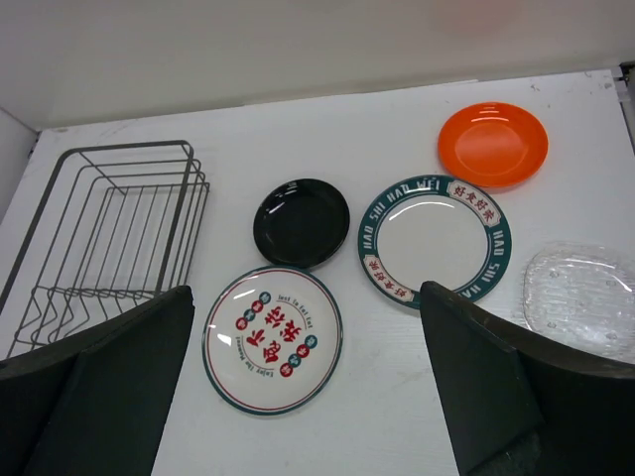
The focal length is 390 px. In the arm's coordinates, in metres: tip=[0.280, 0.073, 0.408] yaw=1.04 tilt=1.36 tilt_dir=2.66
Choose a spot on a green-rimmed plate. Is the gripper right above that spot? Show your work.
Green-rimmed plate: pixel (433, 227)
Spot straight below the gripper: (389, 396)
Error right in the picture: about 0.082 m
Error up in the picture: about 0.218 m
Picture right, in the arm's axes = (cos(yaw), sin(yaw)) = (cos(1.04), sin(1.04)) = (0.506, 0.862)
Picture up, in the arm's axes = (-sin(yaw), cos(yaw)) = (-0.862, 0.506)
Move = error right * picture right + error up * picture up = 0.082 * (0.506, 0.862) + 0.218 * (-0.862, 0.506) = (-0.146, 0.181) m
Goal = tip + move = (0.280, 0.073) + (-0.146, 0.181) = (0.134, 0.254) m
Length of the move = sqrt((-0.146)^2 + 0.181^2) = 0.233 m
Lined up (within 0.02 m)? 0.233 >= 0.02, so no
